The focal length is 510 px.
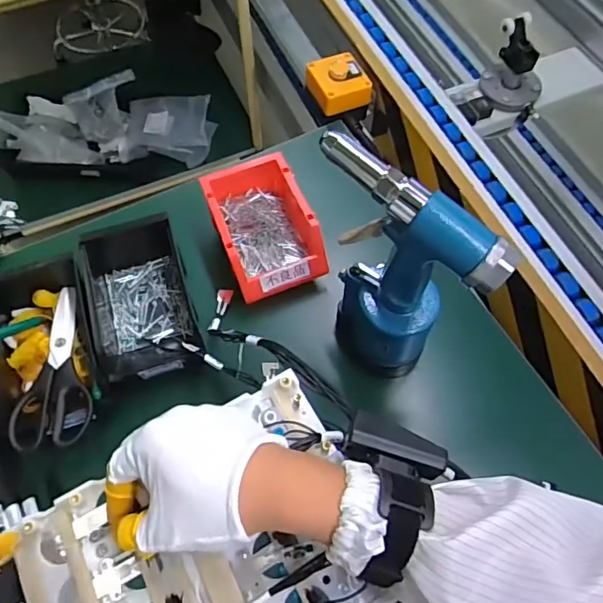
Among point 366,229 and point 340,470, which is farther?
point 366,229

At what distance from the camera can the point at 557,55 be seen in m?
1.11

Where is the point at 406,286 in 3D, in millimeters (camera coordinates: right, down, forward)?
(91, -13, 449)

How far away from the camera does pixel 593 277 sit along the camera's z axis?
46.71 inches

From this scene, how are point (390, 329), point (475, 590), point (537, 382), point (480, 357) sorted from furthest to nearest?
point (480, 357), point (537, 382), point (390, 329), point (475, 590)

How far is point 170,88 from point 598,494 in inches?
83.96

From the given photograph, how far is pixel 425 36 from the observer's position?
1531mm

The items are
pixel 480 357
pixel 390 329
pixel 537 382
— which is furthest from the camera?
pixel 480 357

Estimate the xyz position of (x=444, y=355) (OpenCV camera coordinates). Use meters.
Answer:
(0.206, 0.078, 0.740)

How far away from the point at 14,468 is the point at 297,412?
0.32 m

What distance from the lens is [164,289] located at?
630 mm

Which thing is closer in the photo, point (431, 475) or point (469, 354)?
point (431, 475)

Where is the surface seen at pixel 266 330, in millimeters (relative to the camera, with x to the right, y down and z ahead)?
(-42, 35, 615)

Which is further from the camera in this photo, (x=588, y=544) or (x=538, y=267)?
(x=538, y=267)

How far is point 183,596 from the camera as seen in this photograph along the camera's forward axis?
348mm

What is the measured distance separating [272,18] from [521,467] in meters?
1.33

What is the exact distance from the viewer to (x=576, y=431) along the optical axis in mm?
561

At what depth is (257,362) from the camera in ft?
1.73

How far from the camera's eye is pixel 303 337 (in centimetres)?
61.6

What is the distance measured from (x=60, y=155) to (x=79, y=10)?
104.2 cm

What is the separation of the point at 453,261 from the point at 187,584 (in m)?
0.29

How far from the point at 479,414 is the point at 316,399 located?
381 millimetres

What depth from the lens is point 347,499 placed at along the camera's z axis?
30.1cm
